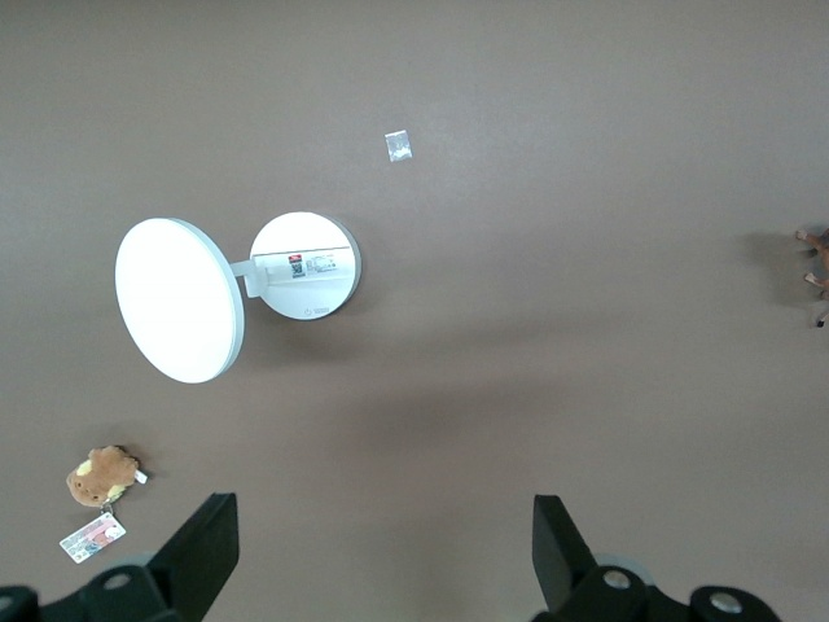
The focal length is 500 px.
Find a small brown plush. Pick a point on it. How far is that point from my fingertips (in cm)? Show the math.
Where the fingertips would meet: pixel (387, 506), depth ≈ 16.4 cm
Small brown plush: pixel (110, 472), depth ≈ 60.9 cm
Ahead = object depth − fingertip depth = 60.9 − 16.4 = 44.5 cm
Right of the fingertips ≈ -36.6 cm
Down from the fingertips ≈ 12.8 cm
Distance = √(ahead² + right² + down²) = √(44.5² + (-36.6)² + 12.8²) = 59.0 cm
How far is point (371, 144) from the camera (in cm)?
55.1
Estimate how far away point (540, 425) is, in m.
0.597
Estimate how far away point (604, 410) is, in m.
0.590
